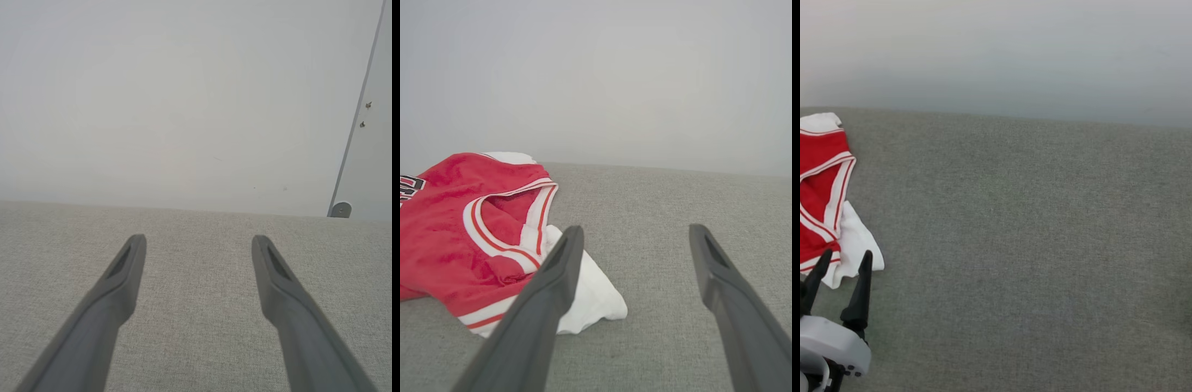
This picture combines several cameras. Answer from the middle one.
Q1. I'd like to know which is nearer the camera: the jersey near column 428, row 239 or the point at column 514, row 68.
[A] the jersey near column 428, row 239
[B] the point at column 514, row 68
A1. [A] the jersey near column 428, row 239

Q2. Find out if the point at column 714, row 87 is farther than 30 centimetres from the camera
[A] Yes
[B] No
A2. [A] Yes

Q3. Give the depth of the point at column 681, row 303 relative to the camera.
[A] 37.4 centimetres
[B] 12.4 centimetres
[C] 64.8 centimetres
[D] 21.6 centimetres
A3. [D] 21.6 centimetres

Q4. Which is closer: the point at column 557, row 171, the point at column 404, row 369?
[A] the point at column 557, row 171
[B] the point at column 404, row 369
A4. [B] the point at column 404, row 369

